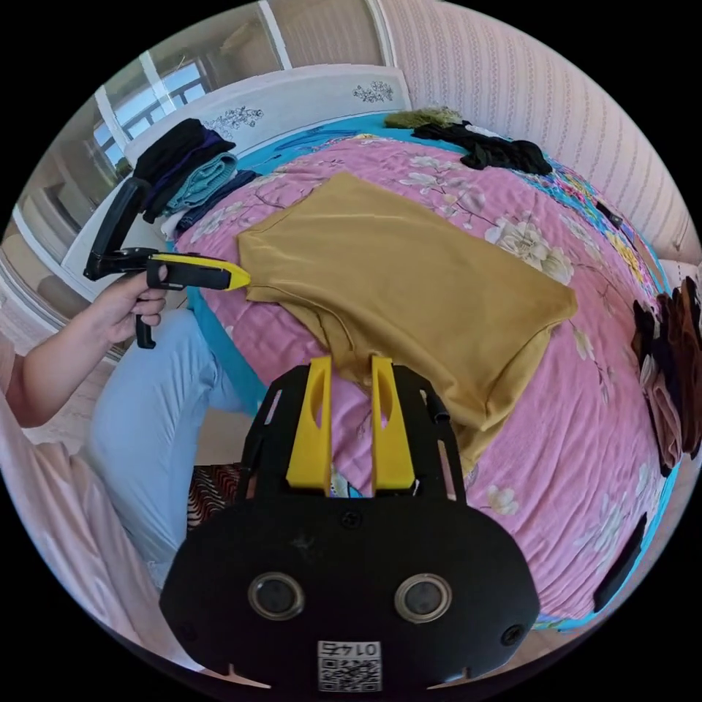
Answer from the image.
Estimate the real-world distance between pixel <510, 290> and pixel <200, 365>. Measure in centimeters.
I'd say 47.3 cm.
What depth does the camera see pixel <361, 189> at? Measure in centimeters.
29.8 cm or so.
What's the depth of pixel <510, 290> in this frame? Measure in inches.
Approximately 7.7 in.
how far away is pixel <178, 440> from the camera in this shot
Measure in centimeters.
Estimated at 23.2 cm.
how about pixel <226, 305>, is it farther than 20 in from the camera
no
